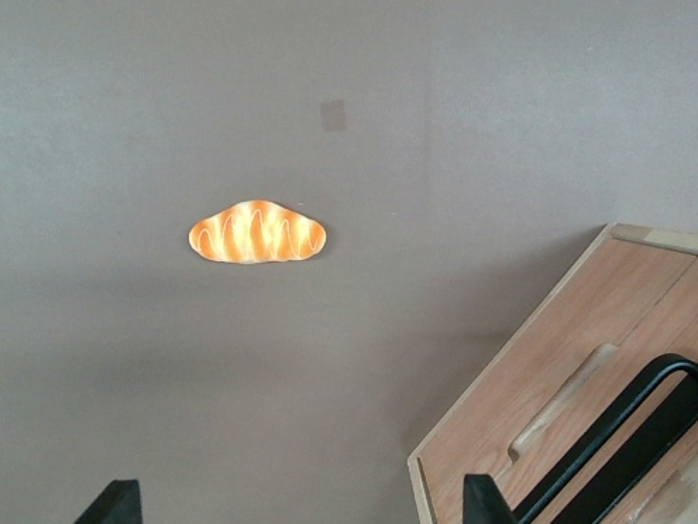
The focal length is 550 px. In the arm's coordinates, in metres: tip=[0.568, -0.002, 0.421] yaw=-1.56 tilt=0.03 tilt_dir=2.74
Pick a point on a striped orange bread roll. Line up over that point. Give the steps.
Striped orange bread roll: at (255, 230)
Spot straight below the gripper: (329, 259)
Gap right in the picture ≈ -0.073 m
Gap up in the picture ≈ 0.033 m
Picture right, in the arm's axes = (cos(yaw), sin(yaw)) = (cos(-1.56), sin(-1.56)) = (0.011, -1.000)
Picture up, in the arm's axes = (-sin(yaw), cos(yaw)) = (1.000, 0.011)
Move = gap right × picture right + gap up × picture up = -0.073 × (0.011, -1.000) + 0.033 × (1.000, 0.011) = (0.032, 0.073) m
Target = tip + move = (0.568, -0.002) + (0.032, 0.073) = (0.600, 0.071) m
Length of the move = √(0.032² + 0.073²) = 0.080 m
Lined up to begin with (within 0.02 m)? 0.080 ≥ 0.02, so no
